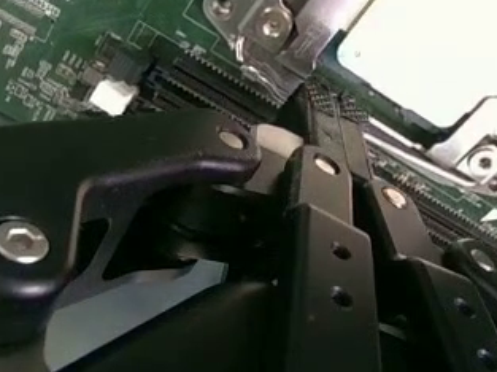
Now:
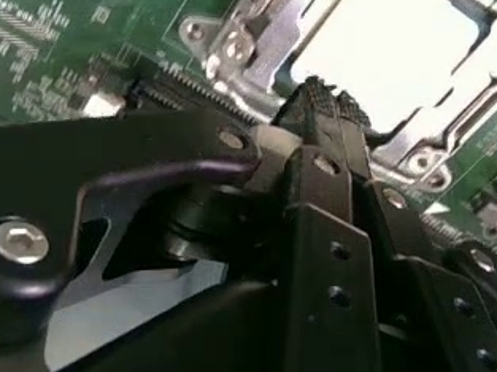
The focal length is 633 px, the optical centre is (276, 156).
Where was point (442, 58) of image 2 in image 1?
out of view
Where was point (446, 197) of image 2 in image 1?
out of view
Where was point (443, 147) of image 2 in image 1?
out of view
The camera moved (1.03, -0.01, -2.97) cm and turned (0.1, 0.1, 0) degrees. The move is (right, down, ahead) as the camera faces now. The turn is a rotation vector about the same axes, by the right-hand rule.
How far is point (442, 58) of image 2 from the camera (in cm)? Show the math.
In image 1: out of view, so can't triangulate
Estimated depth ≈ 18.0 cm
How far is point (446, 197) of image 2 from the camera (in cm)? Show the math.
In image 1: out of view, so can't triangulate
Estimated depth ≈ 21.7 cm
